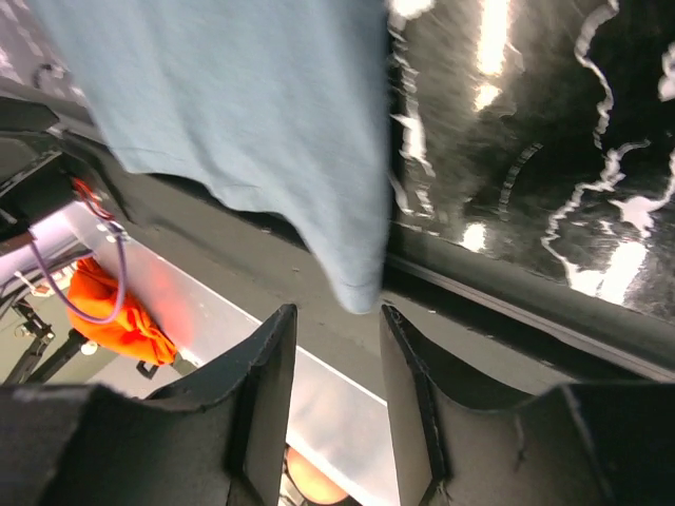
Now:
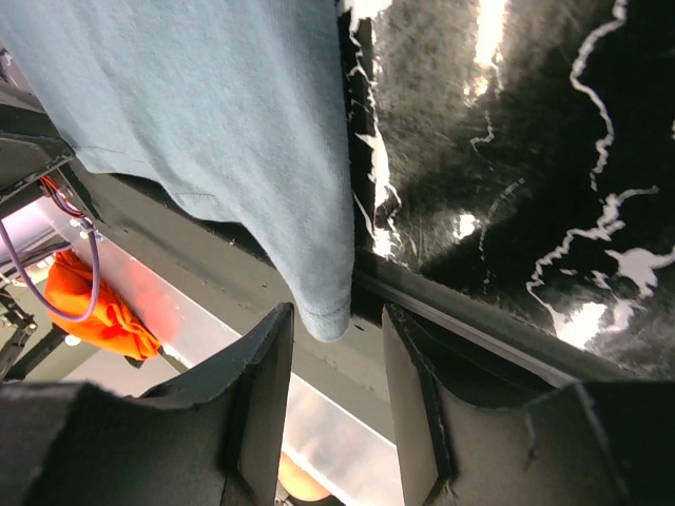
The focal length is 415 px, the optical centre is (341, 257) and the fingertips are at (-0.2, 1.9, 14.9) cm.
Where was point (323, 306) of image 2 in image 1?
[358, 277]
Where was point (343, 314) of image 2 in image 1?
[375, 286]
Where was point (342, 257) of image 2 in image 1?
[378, 229]
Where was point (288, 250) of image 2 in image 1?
[329, 225]
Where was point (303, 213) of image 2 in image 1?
[345, 189]
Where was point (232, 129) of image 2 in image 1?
[280, 118]
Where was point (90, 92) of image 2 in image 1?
[140, 95]
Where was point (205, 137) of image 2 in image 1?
[252, 128]
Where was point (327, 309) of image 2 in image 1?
[362, 279]
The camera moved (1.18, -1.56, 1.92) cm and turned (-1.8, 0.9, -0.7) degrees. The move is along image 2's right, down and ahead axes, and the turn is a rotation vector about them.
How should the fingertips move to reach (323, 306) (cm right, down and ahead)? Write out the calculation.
In image 1: (358, 277)
Lens distortion: small
With the camera's turn undone = (358, 277) rotated by (1.8, -0.9, 0.7) degrees = (351, 264)
Parallax in y = 264 - 306 = -42 px
Pixels from centre = 264 - 257 = 7 px
Depth = (focal length * move down - pixels from centre * move ahead) / parallax = (415 * (-1.56) - 7 * 1.92) / (-42) = (-647.4 - 13.44) / (-42) = -660.84 / (-42) = 15.7 cm
Right of the camera = (x - centre x) * depth / focal length = (323 - 341) * 15.7 / 415 = -0.7 cm
Down from the camera = (y - centre y) * depth / focal length = (306 - 257) * 15.7 / 415 = 1.9 cm
Offset = (right, down, depth) - fingertips = (-0.7, 1.9, 15.7) - (-0.2, 1.9, 14.9) = (-0.5, 0.0, 0.8) cm
Is that point where the fingertips would close? maybe
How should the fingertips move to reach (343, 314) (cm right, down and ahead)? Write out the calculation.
In image 1: (375, 286)
Lens distortion: small
With the camera's turn undone = (375, 286) rotated by (1.8, -0.9, 0.7) degrees = (368, 273)
Parallax in y = 273 - 314 = -41 px
Pixels from centre = 273 - 257 = 16 px
Depth = (focal length * move down - pixels from centre * move ahead) / parallax = (415 * (-1.56) - 16 * 1.92) / (-41) = (-647.4 - 30.72) / (-41) = -678.12 / (-41) = 16.5 cm
Right of the camera = (x - centre x) * depth / focal length = (343 - 341) * 16.5 / 415 = 0.1 cm
Down from the camera = (y - centre y) * depth / focal length = (314 - 257) * 16.5 / 415 = 2.3 cm
Offset = (right, down, depth) - fingertips = (0.1, 2.3, 16.5) - (-0.2, 1.9, 14.9) = (0.3, 0.4, 1.6) cm
Is that point where the fingertips would close? maybe
